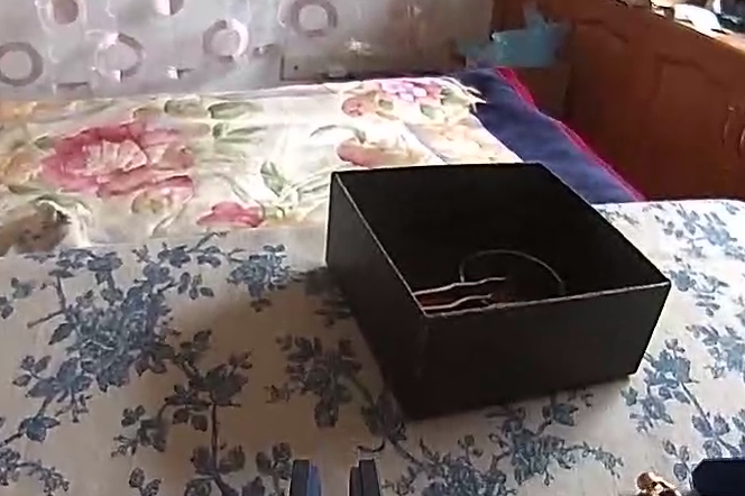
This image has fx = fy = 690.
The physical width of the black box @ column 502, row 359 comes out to 153 millimetres.
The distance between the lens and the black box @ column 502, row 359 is 283 millimetres.
